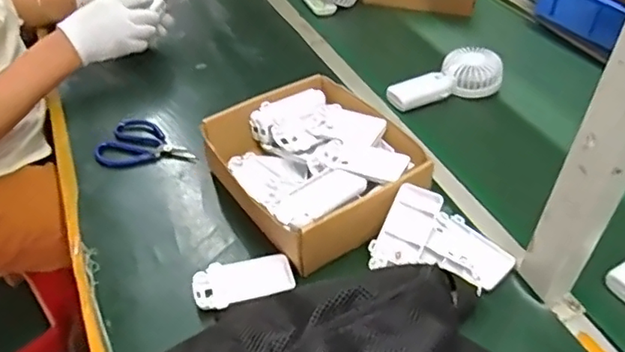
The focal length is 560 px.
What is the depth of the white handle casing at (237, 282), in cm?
55.4
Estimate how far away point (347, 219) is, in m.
0.60
